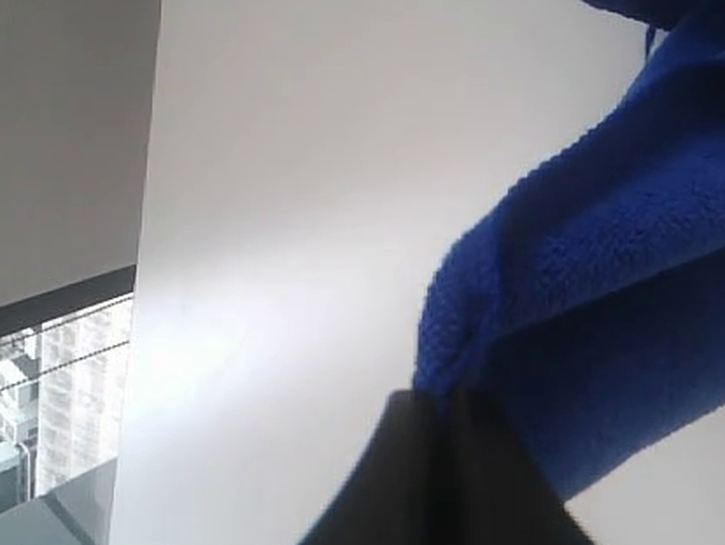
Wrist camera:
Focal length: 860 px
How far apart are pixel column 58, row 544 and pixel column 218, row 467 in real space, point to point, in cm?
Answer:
217.1 cm
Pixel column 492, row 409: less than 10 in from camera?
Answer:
yep
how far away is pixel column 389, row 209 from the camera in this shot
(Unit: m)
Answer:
0.417 m
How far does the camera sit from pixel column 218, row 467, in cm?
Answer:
58.4 cm
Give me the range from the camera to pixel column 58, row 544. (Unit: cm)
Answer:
252.9 cm
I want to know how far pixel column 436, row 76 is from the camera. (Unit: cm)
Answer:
37.6 cm
